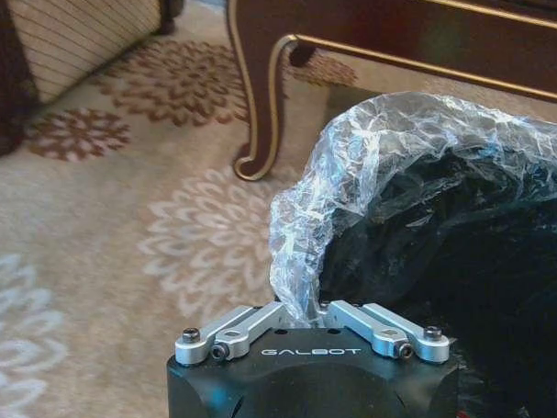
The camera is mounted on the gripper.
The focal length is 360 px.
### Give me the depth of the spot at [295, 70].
131.2 cm.

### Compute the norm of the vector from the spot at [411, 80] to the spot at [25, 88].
127.4 cm.

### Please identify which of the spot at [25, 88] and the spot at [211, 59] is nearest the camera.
The spot at [25, 88].

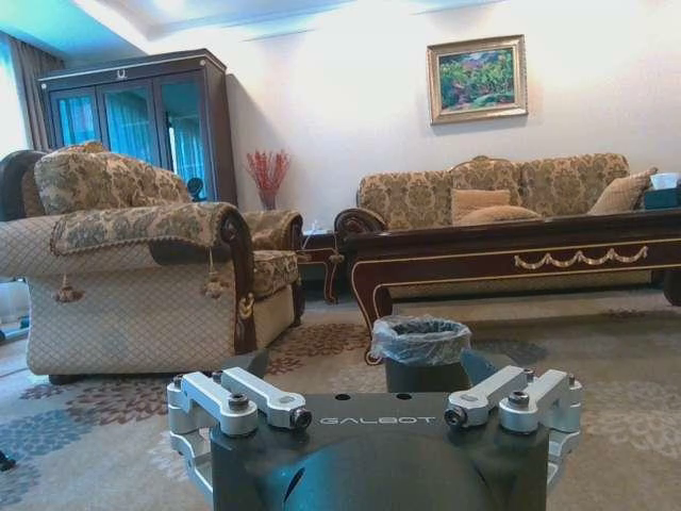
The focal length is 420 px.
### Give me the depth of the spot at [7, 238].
151.6 cm.

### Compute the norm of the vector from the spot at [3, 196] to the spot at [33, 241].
28.7 cm.

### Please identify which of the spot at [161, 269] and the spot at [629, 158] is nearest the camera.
The spot at [161, 269].

